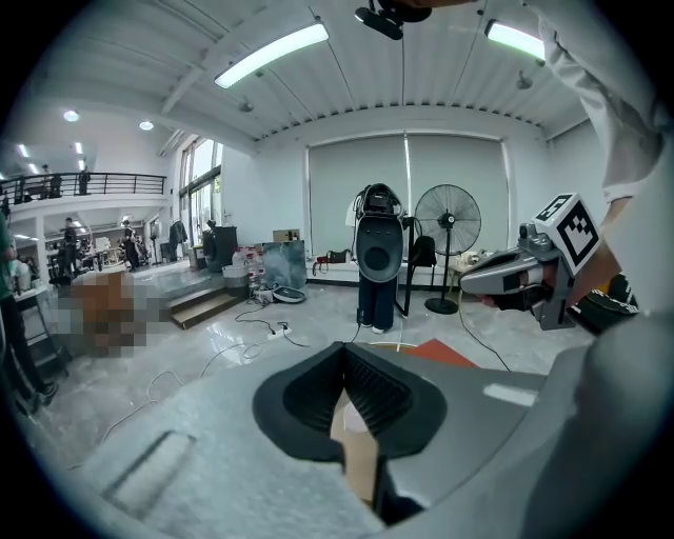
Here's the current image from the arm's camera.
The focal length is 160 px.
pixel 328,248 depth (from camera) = 2.80 m
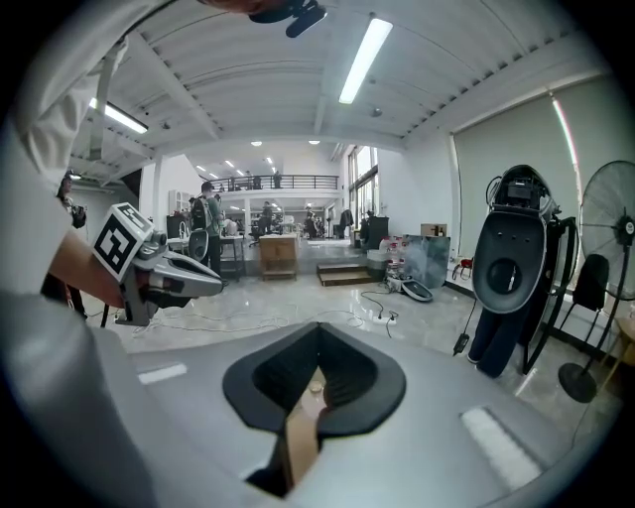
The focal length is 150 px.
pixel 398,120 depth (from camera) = 1.99 m
